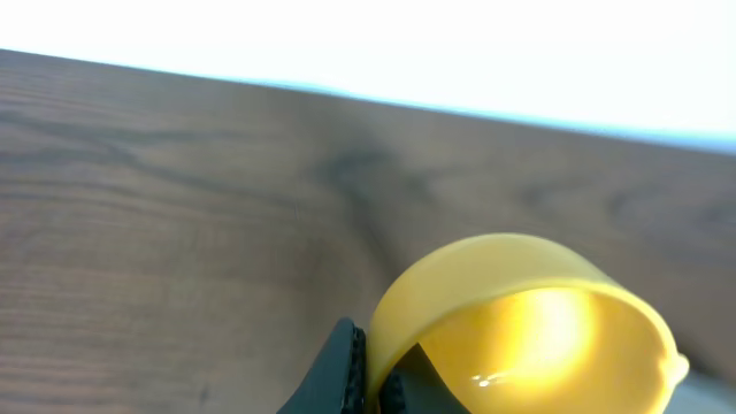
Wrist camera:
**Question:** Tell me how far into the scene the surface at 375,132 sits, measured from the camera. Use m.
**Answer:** 0.374 m

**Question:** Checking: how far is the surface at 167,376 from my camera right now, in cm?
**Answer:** 25.5 cm

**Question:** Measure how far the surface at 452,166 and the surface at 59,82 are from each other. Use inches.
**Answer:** 15.1 in

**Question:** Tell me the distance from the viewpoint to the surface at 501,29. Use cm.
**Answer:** 31.9 cm

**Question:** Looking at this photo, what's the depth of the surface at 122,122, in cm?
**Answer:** 33.8 cm

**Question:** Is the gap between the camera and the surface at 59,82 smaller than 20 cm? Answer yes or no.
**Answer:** no

